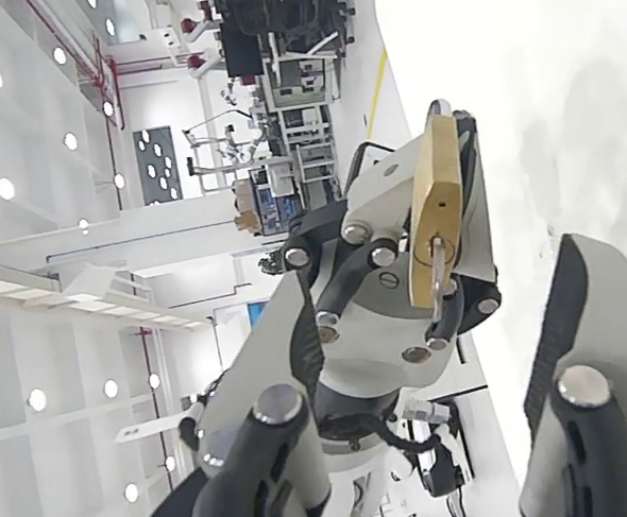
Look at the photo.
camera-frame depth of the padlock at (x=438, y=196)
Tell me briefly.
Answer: 13.8cm from the camera.
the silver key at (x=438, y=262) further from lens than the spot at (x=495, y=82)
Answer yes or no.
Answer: No.
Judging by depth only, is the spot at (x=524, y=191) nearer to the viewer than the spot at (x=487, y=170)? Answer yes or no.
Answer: Yes.
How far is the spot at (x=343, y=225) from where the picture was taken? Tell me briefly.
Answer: Depth: 18.0cm.
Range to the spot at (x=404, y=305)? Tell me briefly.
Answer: Depth: 19.0cm.
